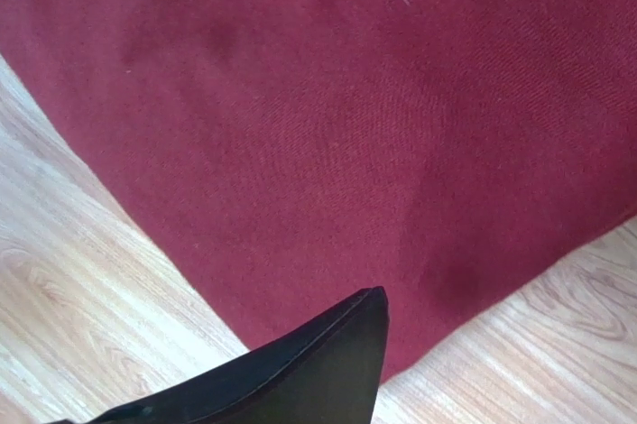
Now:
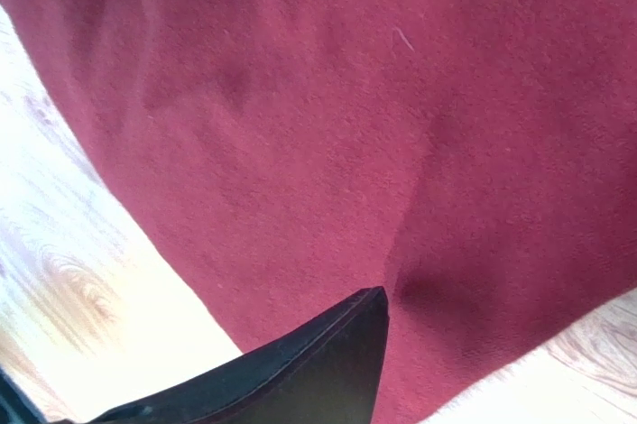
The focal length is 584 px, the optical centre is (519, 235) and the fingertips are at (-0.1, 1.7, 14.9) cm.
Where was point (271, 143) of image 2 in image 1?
[259, 97]
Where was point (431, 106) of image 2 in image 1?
[425, 59]
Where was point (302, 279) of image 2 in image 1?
[285, 235]
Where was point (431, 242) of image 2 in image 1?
[420, 192]
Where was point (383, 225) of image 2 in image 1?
[372, 177]
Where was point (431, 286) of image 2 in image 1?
[421, 236]
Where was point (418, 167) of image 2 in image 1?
[409, 119]
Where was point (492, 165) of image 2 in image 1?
[483, 114]
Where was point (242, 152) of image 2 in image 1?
[227, 107]
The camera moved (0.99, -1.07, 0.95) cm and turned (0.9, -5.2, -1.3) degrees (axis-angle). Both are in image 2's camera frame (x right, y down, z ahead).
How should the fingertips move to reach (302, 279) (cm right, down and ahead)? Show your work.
In image 1: (285, 235)
Lens distortion: small
With the camera's turn undone = (285, 235) rotated by (-0.9, 5.2, 1.3) degrees = (344, 239)
Parallax in x = 344 - 302 = 42 px
Pixels from centre = 344 - 519 = -175 px
Depth = (focal length * move right - pixels from centre * move ahead) / parallax = (584 * 0.99 - (-175) * 0.95) / 42 = (578.16 - (-166.25)) / 42 = 744.41 / 42 = 17.7 cm
Right of the camera = (x - centre x) * depth / focal length = (302 - 519) * 17.7 / 584 = -6.6 cm
Down from the camera = (y - centre y) * depth / focal length = (279 - 235) * 17.7 / 584 = 1.3 cm
From the fingertips = (right, down, depth) - fingertips = (-6.6, 1.3, 17.7) - (-0.1, 1.7, 14.9) = (-6.5, -0.4, 2.8) cm
Would the fingertips close on that exact spot? no
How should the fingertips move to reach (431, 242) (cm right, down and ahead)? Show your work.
In image 1: (420, 192)
Lens distortion: small
With the camera's turn undone = (420, 192) rotated by (-0.9, 5.2, 1.3) degrees = (475, 200)
Parallax in x = 475 - 431 = 44 px
Pixels from centre = 475 - 519 = -44 px
Depth = (focal length * move right - pixels from centre * move ahead) / parallax = (584 * 0.99 - (-44) * 0.95) / 44 = (578.16 - (-41.8)) / 44 = 619.96 / 44 = 14.1 cm
Right of the camera = (x - centre x) * depth / focal length = (431 - 519) * 14.1 / 584 = -2.1 cm
Down from the camera = (y - centre y) * depth / focal length = (242 - 235) * 14.1 / 584 = 0.2 cm
From the fingertips = (right, down, depth) - fingertips = (-2.1, 0.2, 14.1) - (-0.1, 1.7, 14.9) = (-2.0, -1.5, -0.8) cm
Would the fingertips close on that exact spot? maybe
